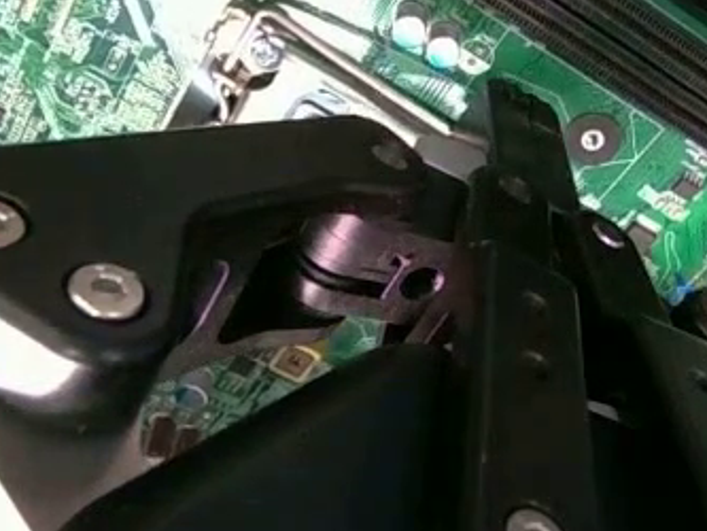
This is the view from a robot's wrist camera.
Between pixel (429, 279) and pixel (574, 94), the nearer to the camera turns out to be pixel (429, 279).
The nearer to the camera, of pixel (680, 366) and pixel (85, 332), is pixel (85, 332).
The camera depth at pixel (28, 502) is 7.1 centimeters.
The distance between the lens and pixel (476, 330) is 8.7 centimeters.
The camera's distance to pixel (402, 117) comes out to 16.4 centimeters.
